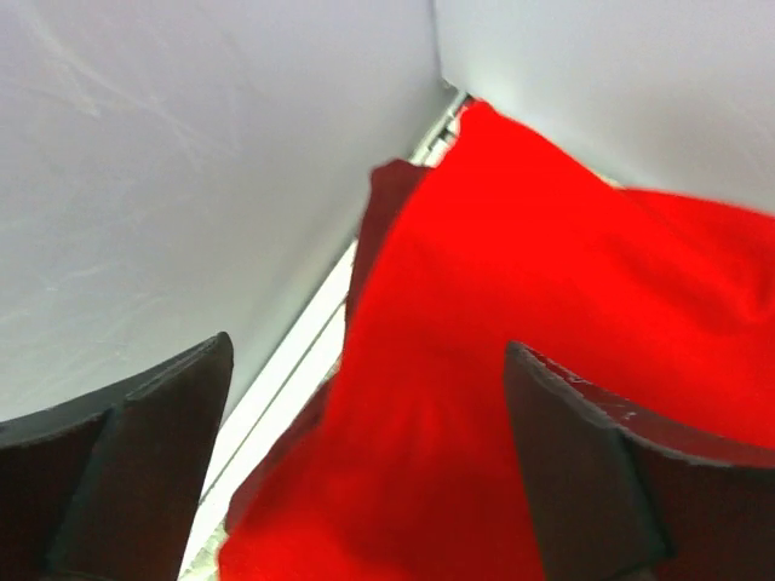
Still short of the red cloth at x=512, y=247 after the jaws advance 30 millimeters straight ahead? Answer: Yes.
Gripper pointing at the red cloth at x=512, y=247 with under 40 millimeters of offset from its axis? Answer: No.
